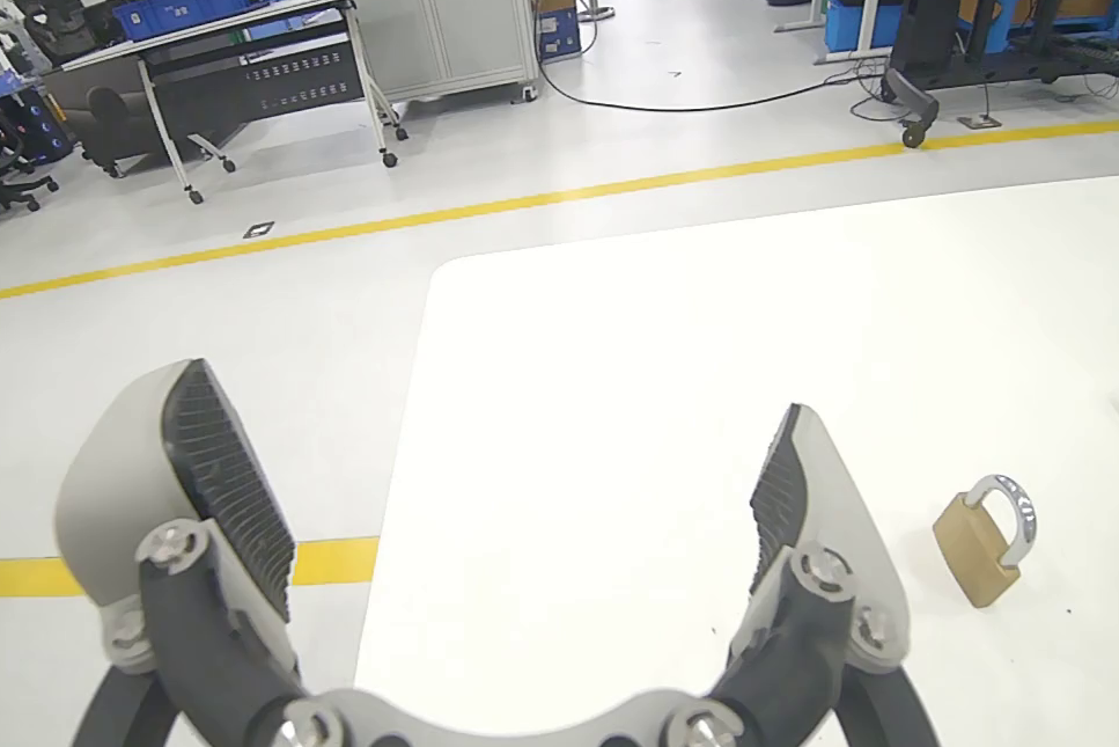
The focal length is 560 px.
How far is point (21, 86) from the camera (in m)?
3.555
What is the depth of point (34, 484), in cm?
147.9
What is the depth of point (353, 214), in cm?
233.8
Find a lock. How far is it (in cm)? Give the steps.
Pixel: (988, 540)
Opposite edges: (963, 493), (1017, 579)
Apparent size = √((1017 - 963)² + (579 - 493)²) = 102 px
True size ≈ 4.3 cm
Depth = focal length × true size / apparent size = 560 × 4.3 / 102 = 23.6 cm
